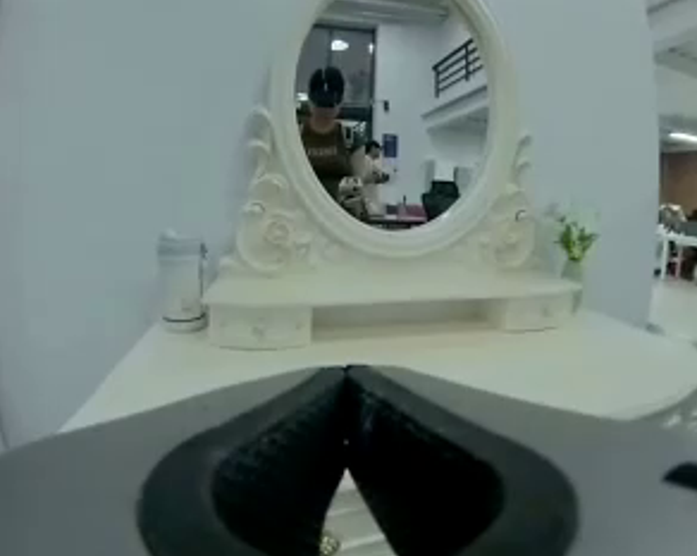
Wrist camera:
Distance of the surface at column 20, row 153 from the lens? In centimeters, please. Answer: It's about 57.5 centimeters away.
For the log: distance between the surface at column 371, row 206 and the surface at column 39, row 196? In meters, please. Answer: Estimated: 0.721 meters.
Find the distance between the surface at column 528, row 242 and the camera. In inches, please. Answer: I'd estimate 30.9 inches.
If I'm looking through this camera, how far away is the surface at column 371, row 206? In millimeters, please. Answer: About 735 millimeters.
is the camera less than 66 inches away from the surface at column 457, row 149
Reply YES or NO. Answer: YES
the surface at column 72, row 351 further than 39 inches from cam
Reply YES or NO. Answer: NO
